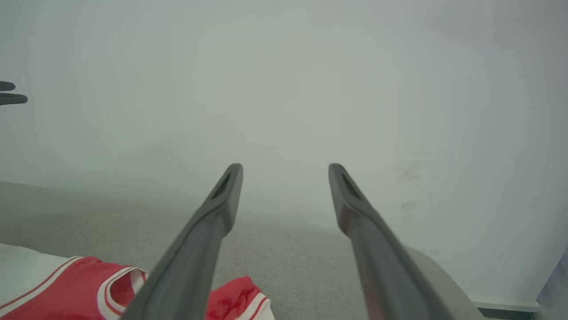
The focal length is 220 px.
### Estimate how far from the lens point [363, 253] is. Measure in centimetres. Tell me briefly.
The picture puts point [363, 253] at a depth of 7 cm.

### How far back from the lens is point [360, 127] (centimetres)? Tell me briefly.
The camera is separated from point [360, 127] by 55 cm.

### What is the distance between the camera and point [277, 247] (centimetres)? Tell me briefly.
Point [277, 247] sits 38 cm from the camera.

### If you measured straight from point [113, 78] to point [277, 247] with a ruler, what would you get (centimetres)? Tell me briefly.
The 3D distance between point [113, 78] and point [277, 247] comes to 61 cm.

